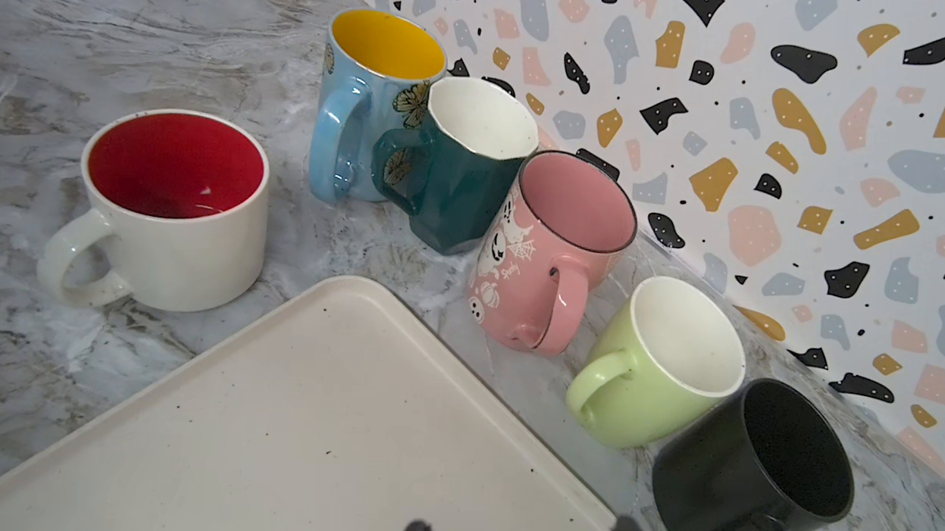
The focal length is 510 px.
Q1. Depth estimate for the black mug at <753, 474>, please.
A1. 288 mm

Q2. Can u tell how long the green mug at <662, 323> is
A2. 119 mm

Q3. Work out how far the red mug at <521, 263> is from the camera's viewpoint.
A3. 329 mm

